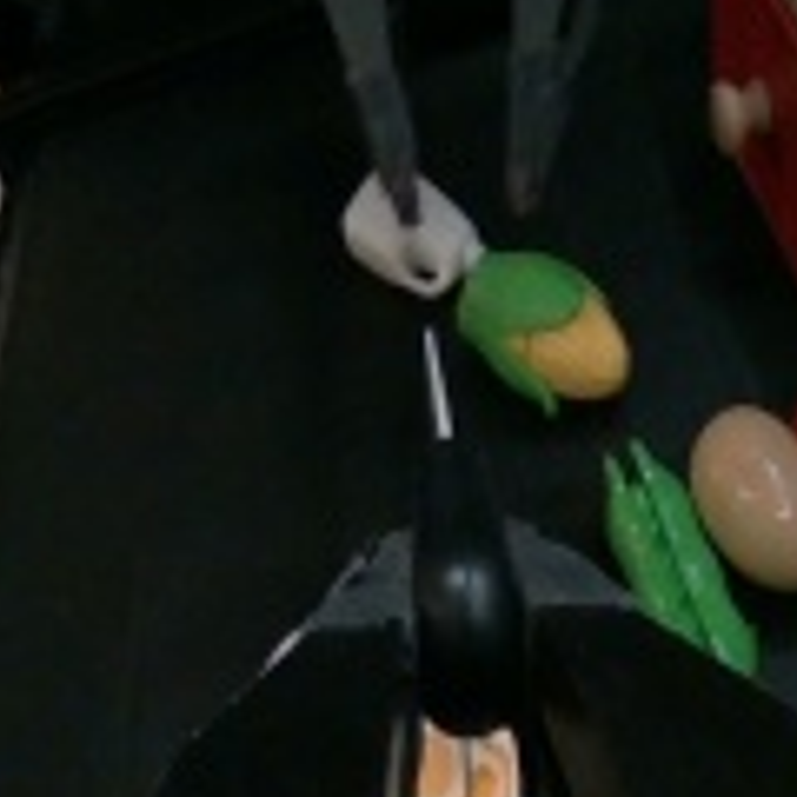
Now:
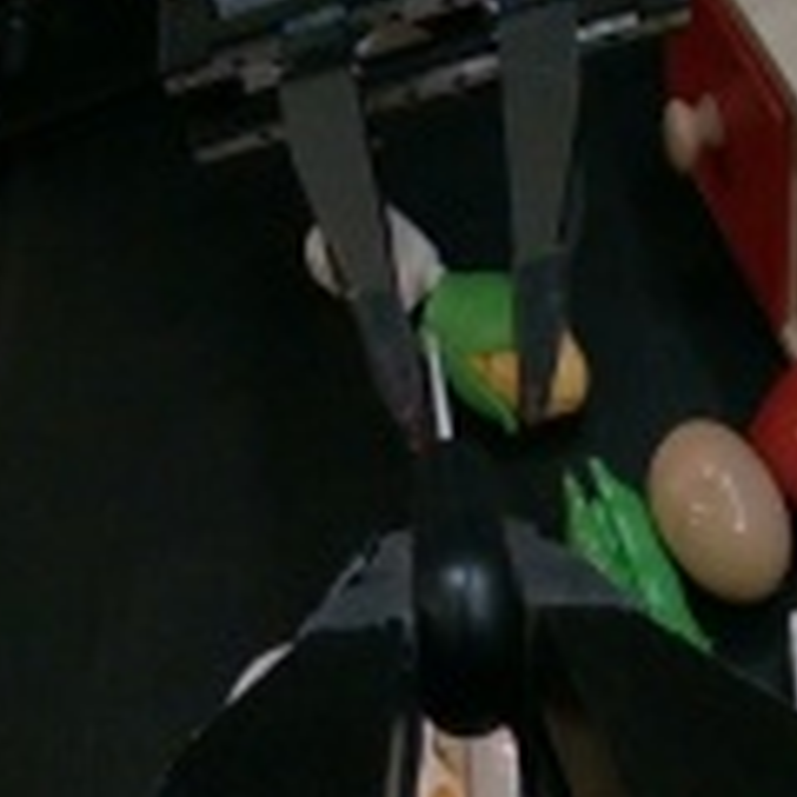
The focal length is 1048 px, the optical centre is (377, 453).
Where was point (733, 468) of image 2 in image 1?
[779, 455]
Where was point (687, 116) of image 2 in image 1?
[734, 97]
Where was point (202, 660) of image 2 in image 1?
[235, 633]
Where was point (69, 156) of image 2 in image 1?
[103, 124]
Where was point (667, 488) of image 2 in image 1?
[710, 472]
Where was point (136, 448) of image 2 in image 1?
[169, 418]
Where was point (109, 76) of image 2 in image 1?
[144, 45]
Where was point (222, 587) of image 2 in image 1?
[256, 560]
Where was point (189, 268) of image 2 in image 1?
[223, 240]
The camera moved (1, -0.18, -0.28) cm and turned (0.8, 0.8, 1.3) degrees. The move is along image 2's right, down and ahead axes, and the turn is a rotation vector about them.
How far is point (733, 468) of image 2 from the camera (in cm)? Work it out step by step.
Same point in image 1: (779, 455)
Lens distortion: small
Corrected for the turn = (779, 455) rotated by (-0.8, -0.8, -1.3) degrees = (762, 461)
Shift in x = 762 - 733 = 29 px
Pixels from centre = 762 - 377 = 385 px
Depth = (focal length · move right - pixels from centre · move ahead) / shift = (1048 · 1 - 385 · (-0.28)) / 29 = (1048 - (-107.8)) / 29 = 1155.8 / 29 = 39.9 cm
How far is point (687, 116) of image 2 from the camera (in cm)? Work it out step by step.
Same point in image 1: (734, 97)
Lens distortion: small, but non-square pixels can throw off triangulation
Depth ≈ 47.2 cm
